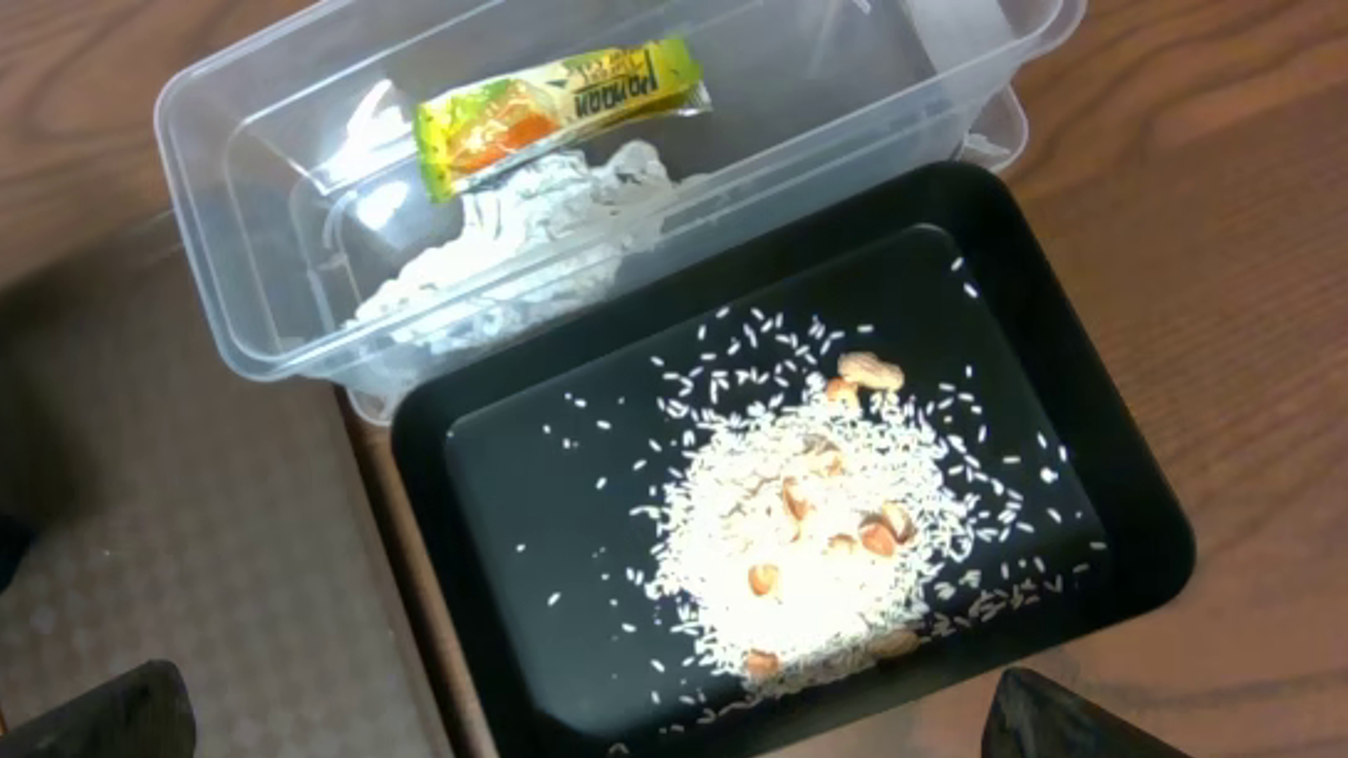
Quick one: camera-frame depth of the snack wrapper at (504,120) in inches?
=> 14.3
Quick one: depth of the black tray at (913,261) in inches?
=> 14.0
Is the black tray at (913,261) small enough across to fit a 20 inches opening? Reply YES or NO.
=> YES
